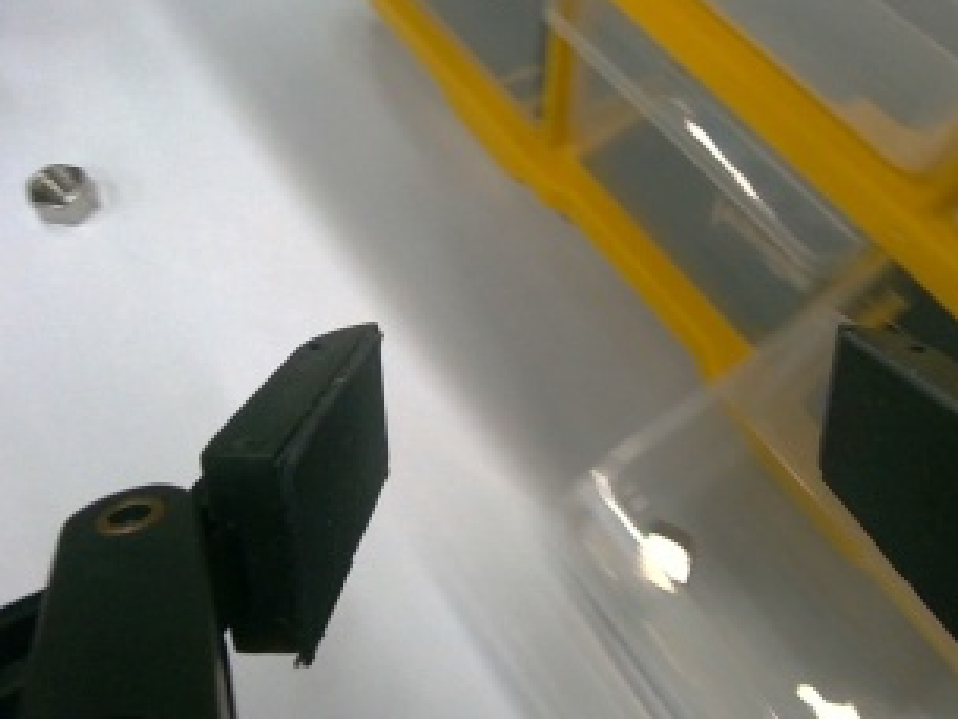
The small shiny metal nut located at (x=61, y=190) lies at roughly 27.4 centimetres from the camera.
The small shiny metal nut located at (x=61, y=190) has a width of 2.1 centimetres.
